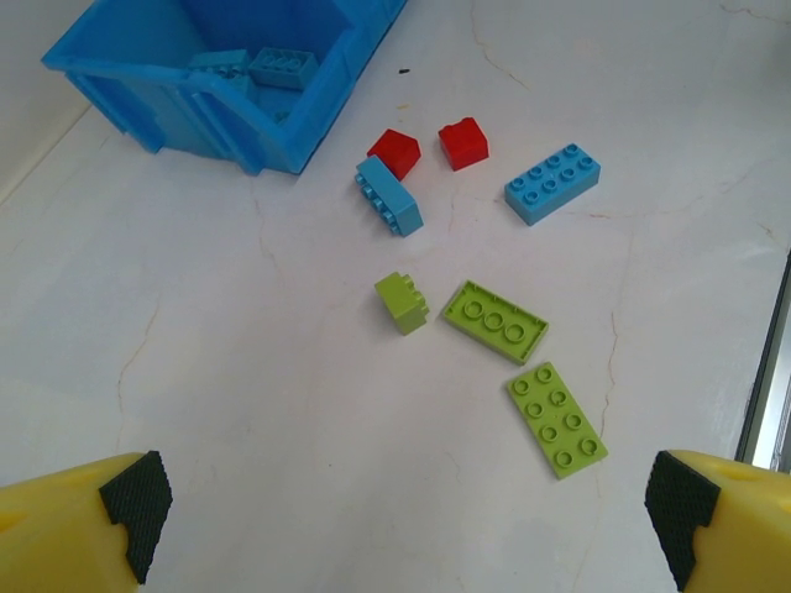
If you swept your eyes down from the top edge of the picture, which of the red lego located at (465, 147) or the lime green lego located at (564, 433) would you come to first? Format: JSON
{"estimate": "the red lego"}
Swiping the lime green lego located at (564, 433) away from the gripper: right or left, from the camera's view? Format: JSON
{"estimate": "right"}
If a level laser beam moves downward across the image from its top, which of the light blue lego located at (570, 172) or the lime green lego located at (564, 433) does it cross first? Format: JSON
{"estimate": "the light blue lego"}
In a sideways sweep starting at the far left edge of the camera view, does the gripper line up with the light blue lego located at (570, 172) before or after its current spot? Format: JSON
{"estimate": "after"}
